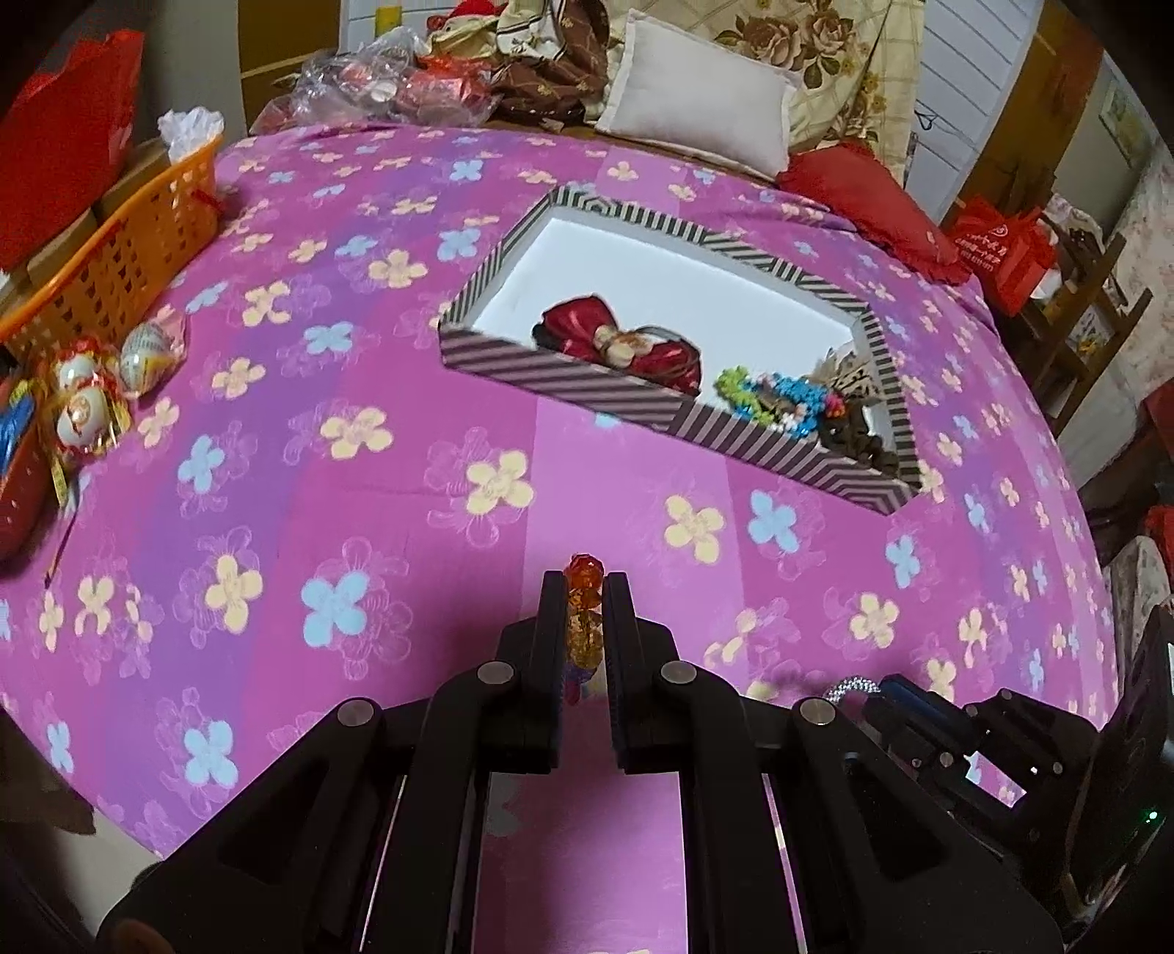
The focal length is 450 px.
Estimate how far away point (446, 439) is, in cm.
24.5
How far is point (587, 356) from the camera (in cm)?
26.1
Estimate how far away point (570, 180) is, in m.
0.46
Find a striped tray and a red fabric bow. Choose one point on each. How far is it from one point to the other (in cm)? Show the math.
Striped tray: at (601, 389), depth ≈ 25.1 cm
Red fabric bow: at (580, 329), depth ≈ 26.5 cm
Offset in the image plane ≈ 4.2 cm
Depth offset = 26.5 - 25.1 = 1.4 cm
Straight-line distance = √(offset in the image plane² + depth offset²) = √(4.2² + 1.4²) = 4.4 cm
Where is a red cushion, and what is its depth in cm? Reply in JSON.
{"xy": [841, 177], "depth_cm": 62.3}
